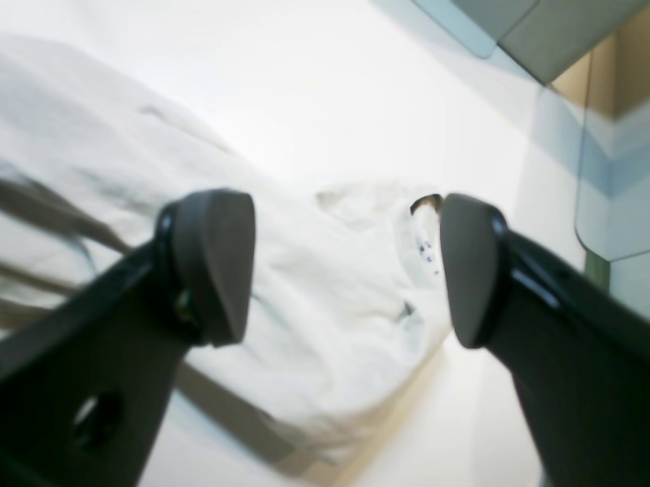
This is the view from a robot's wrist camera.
Query: What's the range from the camera to the t-shirt at [290, 285]? Answer in a sentence.
Result: Judging by eye, the t-shirt at [290, 285] is 286mm from the camera.
Query: What distance separates the printed neck label at [426, 250] from the camera? Answer in a sentence.
Result: From the lens, the printed neck label at [426, 250] is about 368mm away.
Query: Of the two, the cardboard-coloured box at [629, 74] and point [326, 183], which is closest to the camera? Answer in a sentence.
Result: Weighing the cardboard-coloured box at [629, 74] against point [326, 183] for camera distance, the nearer is point [326, 183].
Query: what is distance between the t-shirt at [290, 285] and the printed neck label at [426, 250]
Answer in a sentence.
Result: The distance separating the t-shirt at [290, 285] and the printed neck label at [426, 250] is roughly 154mm.
Query: Is point [430, 92] nearer than 190mm to the camera or not? (Y/N)
Result: N
Query: What depth does the camera see point [183, 387] at? Answer in a sentence.
Result: Seen from the camera, point [183, 387] lies at a depth of 255mm.
Query: What distance is there between point [430, 92] and the cardboard-coloured box at [629, 74]? Answer in a sentence.
Result: Going straight from point [430, 92] to the cardboard-coloured box at [629, 74] covers 466mm.
Query: Determine whether point [89, 164] is located at a distance greater than 380mm from the camera. (Y/N)
Result: N
